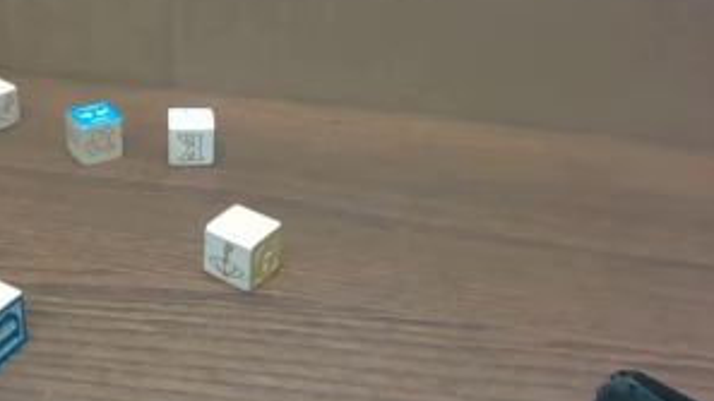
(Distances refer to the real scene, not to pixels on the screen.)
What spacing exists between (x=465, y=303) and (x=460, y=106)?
0.242 m

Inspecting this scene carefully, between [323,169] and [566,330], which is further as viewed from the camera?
[323,169]

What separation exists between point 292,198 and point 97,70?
245 mm

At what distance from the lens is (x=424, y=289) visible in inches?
17.11

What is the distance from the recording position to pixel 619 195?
21.80 inches

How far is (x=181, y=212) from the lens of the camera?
47.0cm

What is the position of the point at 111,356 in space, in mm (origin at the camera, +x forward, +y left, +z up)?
(358, 114, -73)

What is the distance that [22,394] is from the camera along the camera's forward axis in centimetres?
33.0

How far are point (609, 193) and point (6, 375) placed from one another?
39.5cm

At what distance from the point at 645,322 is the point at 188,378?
9.27 inches

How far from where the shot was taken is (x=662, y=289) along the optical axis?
0.463 meters

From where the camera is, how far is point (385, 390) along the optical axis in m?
0.366

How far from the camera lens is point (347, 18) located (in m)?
0.601

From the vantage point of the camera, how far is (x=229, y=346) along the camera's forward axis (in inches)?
14.80

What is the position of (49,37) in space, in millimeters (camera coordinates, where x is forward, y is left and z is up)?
(617, 258, 137)

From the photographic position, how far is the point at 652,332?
428mm

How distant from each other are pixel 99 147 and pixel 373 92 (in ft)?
0.750

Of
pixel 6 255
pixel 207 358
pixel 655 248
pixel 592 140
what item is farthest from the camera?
pixel 592 140

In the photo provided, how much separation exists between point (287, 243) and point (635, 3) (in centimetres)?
32.0

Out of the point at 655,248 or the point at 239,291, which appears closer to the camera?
the point at 239,291

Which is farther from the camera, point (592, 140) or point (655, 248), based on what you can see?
point (592, 140)

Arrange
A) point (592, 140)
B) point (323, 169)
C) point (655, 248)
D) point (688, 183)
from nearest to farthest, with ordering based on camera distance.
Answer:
point (655, 248) < point (323, 169) < point (688, 183) < point (592, 140)

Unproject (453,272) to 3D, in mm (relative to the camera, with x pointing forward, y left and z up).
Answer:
(452, -50, -39)
